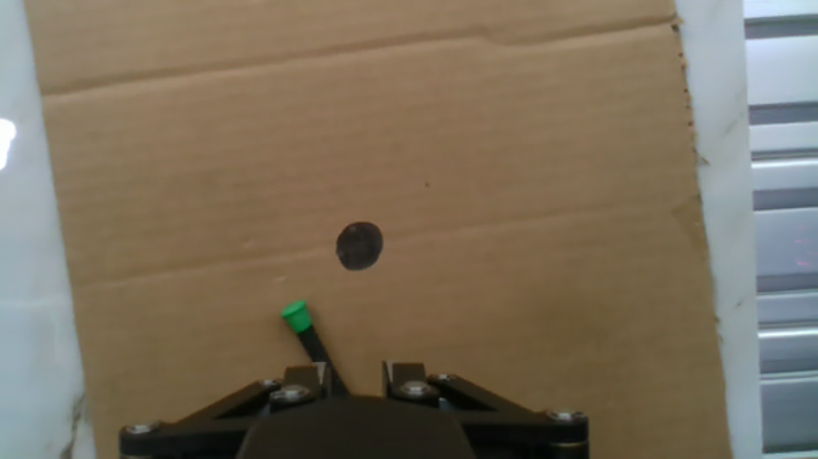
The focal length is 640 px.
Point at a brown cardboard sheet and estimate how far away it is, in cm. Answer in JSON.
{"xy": [299, 90], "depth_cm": 29.1}
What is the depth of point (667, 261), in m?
0.29
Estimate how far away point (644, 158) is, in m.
0.29
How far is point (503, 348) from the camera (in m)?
0.29
